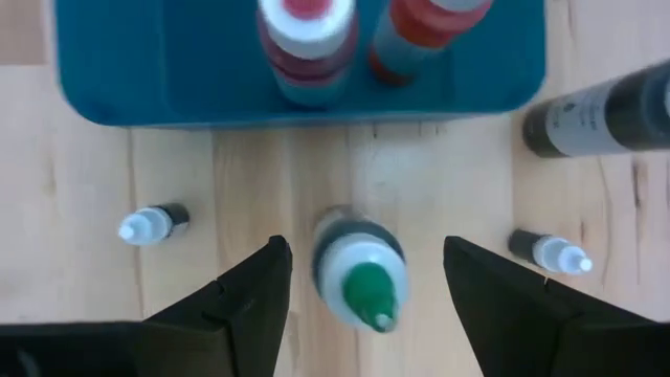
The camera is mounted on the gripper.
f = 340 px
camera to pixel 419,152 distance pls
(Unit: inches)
The camera is separated from pixel 419,152 by 7.8 inches.
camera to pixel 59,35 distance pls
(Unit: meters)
From the viewpoint of this photo, pixel 59,35 is 0.121 meters away.
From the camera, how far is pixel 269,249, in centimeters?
The camera is separated from pixel 269,249 by 9.4 centimeters.
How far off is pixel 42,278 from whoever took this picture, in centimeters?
Pixel 42,278 has a depth from the camera of 19.0 centimeters.
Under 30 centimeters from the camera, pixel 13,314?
Yes.
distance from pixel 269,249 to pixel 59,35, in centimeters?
Taking depth into account, pixel 269,249 and pixel 59,35 are 11.2 centimeters apart.
